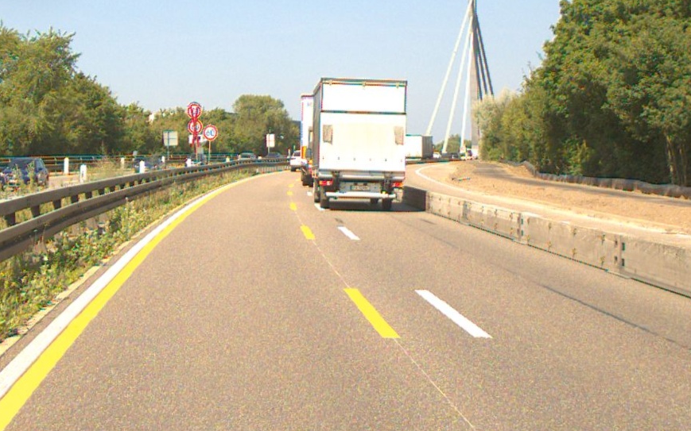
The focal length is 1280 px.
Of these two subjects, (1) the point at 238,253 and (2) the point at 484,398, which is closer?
(2) the point at 484,398

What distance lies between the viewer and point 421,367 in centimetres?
935

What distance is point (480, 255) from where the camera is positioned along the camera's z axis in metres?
19.6

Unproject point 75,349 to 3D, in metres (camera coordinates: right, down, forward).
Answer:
(-2.05, 0.97, 9.68)

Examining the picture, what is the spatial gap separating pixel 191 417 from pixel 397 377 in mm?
2084

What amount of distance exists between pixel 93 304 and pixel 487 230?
14541mm

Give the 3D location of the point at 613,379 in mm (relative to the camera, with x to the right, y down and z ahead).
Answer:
(1823, 1066, 9026)

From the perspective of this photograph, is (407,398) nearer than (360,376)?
Yes

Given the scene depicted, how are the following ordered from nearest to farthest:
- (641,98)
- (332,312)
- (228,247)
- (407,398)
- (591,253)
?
(407,398) < (332,312) < (591,253) < (228,247) < (641,98)

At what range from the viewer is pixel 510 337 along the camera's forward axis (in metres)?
10.8

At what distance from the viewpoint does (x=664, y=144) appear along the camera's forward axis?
53.9 metres

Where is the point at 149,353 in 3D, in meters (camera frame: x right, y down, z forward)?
(-1.44, 0.97, 9.40)

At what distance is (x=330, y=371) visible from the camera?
8.98m

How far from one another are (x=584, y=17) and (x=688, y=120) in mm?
14202

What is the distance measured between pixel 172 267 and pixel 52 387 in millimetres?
8471

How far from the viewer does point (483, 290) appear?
14.6m

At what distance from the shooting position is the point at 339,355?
9.73m

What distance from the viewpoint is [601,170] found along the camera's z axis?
2274 inches

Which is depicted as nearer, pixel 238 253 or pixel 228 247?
pixel 238 253

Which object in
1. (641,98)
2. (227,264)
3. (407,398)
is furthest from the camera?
(641,98)

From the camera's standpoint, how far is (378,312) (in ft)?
40.6

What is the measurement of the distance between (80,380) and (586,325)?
5149 millimetres

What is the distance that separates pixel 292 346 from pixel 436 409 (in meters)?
2.44
